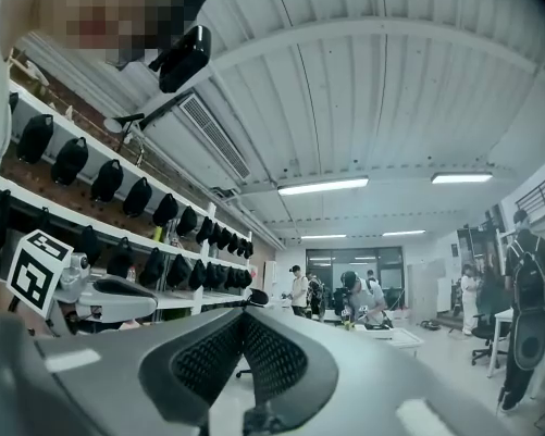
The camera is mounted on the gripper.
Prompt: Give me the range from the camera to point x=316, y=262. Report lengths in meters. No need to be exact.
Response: ~5.20 meters

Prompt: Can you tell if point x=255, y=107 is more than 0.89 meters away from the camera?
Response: yes

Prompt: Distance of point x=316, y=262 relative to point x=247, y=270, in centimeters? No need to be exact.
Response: ~355 centimeters

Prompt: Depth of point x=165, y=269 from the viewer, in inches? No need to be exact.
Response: ~61 inches

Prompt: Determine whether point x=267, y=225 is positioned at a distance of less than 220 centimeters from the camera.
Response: no

